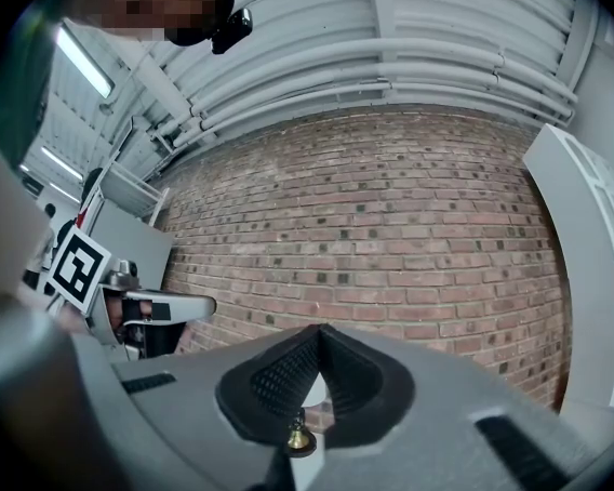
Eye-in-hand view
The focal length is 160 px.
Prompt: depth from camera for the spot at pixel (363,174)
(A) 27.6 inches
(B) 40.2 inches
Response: (A)

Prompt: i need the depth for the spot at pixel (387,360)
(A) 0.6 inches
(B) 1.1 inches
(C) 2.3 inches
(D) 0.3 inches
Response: (C)

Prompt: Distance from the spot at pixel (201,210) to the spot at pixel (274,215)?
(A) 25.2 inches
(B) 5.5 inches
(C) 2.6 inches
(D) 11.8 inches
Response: (A)

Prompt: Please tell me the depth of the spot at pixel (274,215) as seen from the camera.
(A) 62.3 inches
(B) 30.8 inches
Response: (B)

